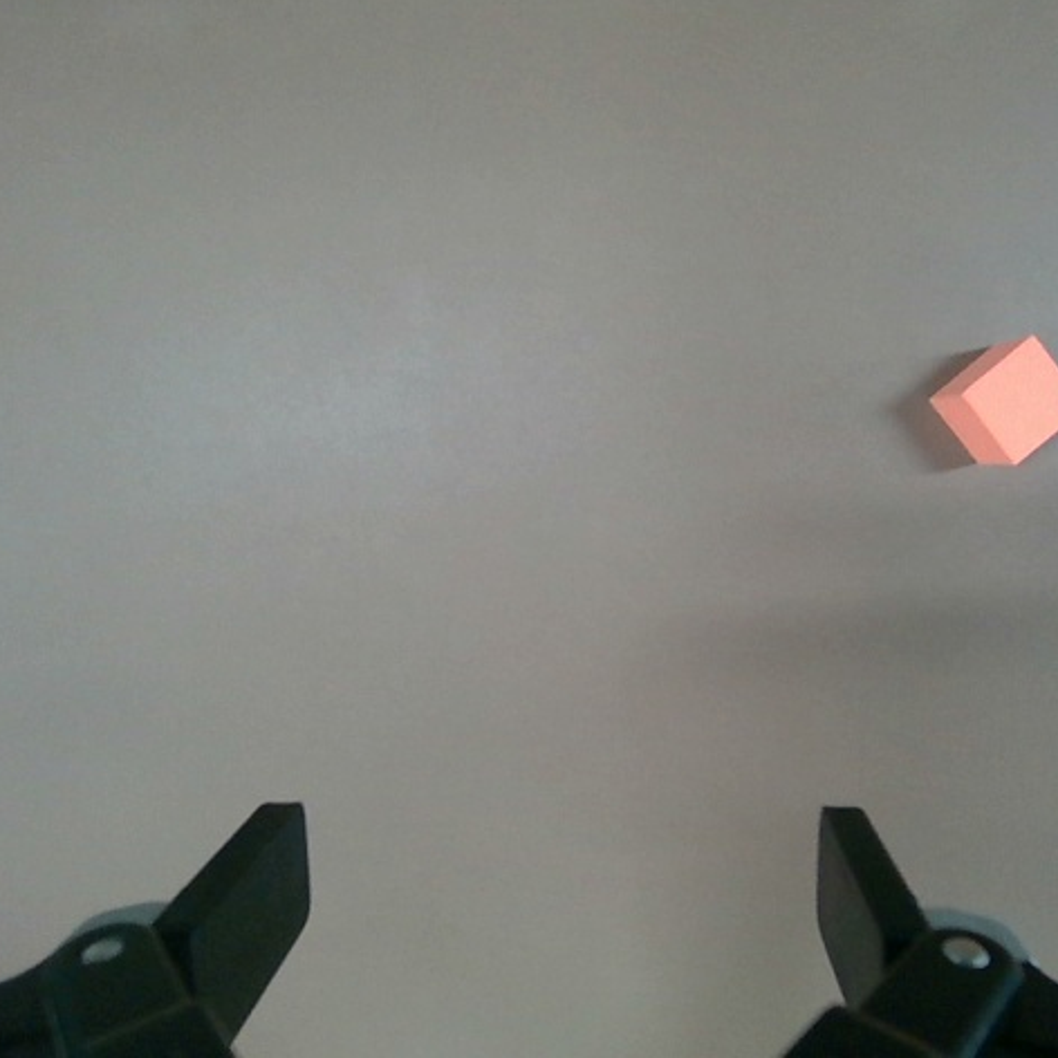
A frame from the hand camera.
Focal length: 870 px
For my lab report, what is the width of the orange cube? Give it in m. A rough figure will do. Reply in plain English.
Measured across, the orange cube comes to 0.08 meters.
